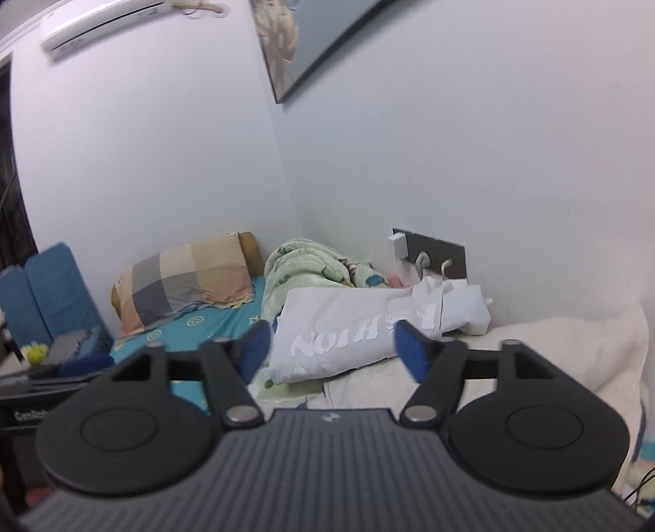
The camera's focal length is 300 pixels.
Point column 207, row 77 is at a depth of 51.3 inches.
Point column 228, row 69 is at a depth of 52.5 inches.
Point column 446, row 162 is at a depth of 19.8 inches.
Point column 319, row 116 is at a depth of 36.1 inches.
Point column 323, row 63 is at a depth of 29.8 inches.
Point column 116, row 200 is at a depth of 49.4 inches.
